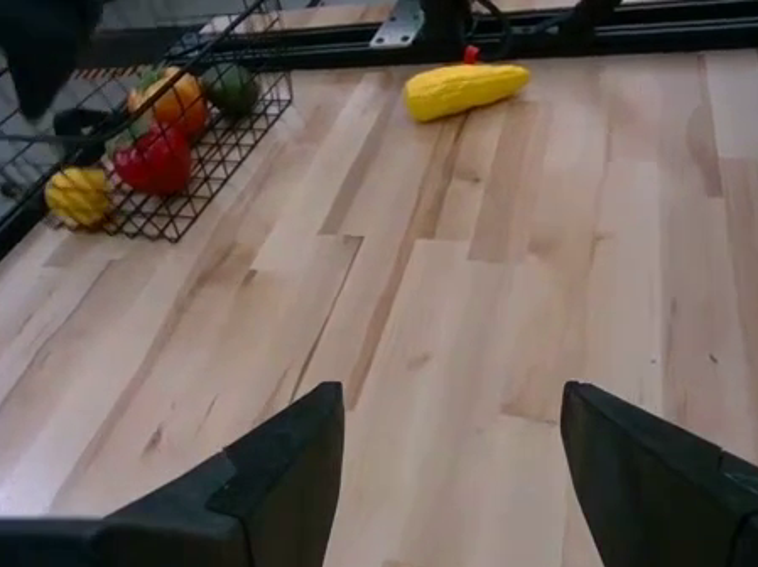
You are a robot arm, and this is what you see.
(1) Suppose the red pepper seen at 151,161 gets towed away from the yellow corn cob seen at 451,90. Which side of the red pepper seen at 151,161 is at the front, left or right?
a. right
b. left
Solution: b
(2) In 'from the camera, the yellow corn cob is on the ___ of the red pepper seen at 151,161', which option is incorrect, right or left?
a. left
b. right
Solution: a
